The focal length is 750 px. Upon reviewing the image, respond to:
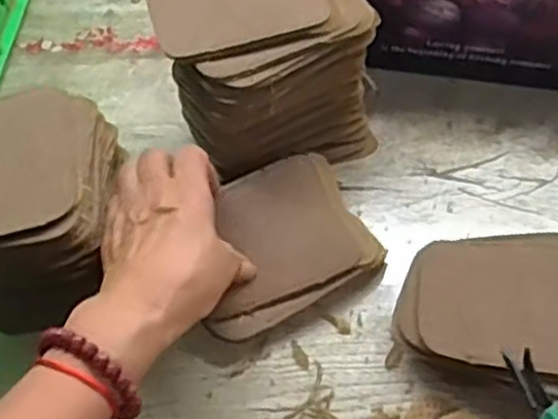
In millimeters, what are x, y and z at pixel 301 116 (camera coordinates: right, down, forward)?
(16, -67, 539)

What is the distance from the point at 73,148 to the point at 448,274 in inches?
9.62

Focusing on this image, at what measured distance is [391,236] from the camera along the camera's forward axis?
528 millimetres

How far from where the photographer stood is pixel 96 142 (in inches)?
19.31

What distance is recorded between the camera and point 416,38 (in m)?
0.586

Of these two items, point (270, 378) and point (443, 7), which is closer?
point (270, 378)

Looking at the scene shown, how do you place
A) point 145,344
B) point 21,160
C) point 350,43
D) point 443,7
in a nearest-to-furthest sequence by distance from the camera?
1. point 145,344
2. point 21,160
3. point 350,43
4. point 443,7

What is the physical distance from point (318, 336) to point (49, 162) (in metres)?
0.199

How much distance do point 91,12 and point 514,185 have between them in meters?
0.418

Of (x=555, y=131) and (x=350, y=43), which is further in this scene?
(x=555, y=131)

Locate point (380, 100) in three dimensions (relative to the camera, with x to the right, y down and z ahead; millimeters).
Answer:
(83, -89, 609)

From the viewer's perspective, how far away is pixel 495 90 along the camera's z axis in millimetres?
602

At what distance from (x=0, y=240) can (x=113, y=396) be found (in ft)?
0.438

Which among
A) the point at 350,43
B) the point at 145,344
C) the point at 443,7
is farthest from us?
the point at 443,7

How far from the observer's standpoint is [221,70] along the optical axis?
484mm

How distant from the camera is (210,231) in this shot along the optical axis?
418 mm

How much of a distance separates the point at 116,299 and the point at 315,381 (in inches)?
5.56

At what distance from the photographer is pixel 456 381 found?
0.459m

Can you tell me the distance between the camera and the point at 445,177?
21.83 inches

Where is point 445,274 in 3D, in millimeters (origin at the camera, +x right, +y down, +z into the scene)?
(102, 40, 464)

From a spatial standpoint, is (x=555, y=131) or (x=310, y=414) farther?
(x=555, y=131)

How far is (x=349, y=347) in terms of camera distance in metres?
0.479

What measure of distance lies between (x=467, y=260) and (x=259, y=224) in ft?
0.445
